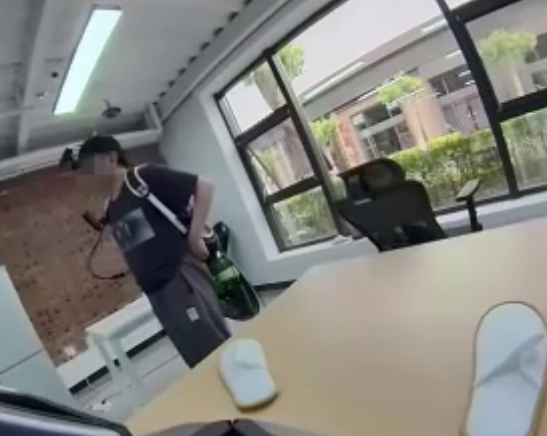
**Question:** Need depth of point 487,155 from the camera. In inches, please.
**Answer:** It's roughly 91.3in from the lens.

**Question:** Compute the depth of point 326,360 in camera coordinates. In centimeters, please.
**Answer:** 48.6cm.

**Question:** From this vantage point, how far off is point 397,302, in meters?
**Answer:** That's 0.600m.

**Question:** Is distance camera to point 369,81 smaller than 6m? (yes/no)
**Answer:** Yes.

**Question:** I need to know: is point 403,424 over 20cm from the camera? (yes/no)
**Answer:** Yes.

